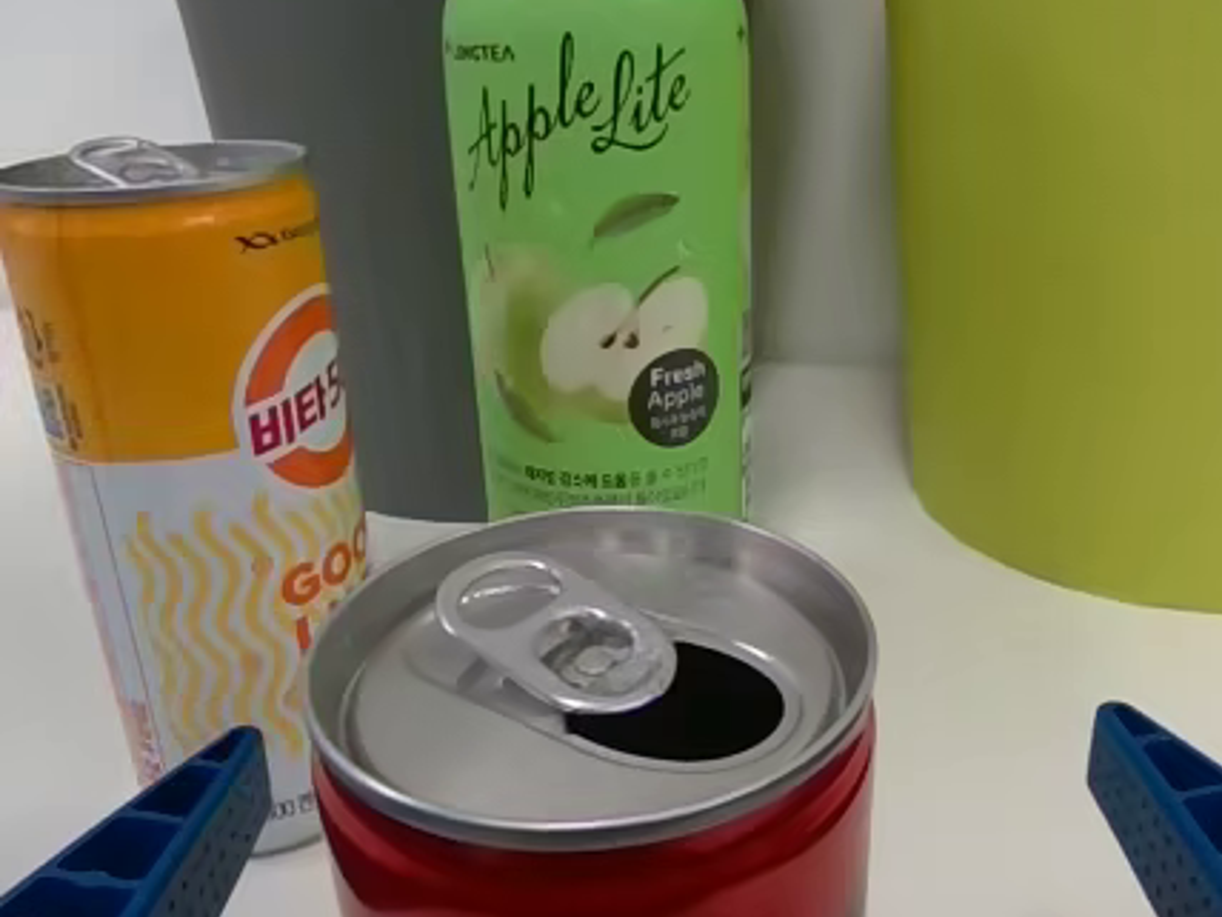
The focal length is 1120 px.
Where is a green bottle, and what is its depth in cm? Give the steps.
Position in the image: (598, 72)
Endpoints: (450, 113), (747, 108)
Apparent span = sqrt((747 - 450)**2 + (113 - 108)**2) = 297 px
True span ~ 6.0 cm
Depth = focal length * true span / apparent span = 1120 * 6.0 / 297 = 22.6 cm
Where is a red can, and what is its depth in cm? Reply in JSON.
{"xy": [601, 861], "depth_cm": 8.3}
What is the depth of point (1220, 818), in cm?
12.3
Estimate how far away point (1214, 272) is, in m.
0.257
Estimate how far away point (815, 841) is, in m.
0.092
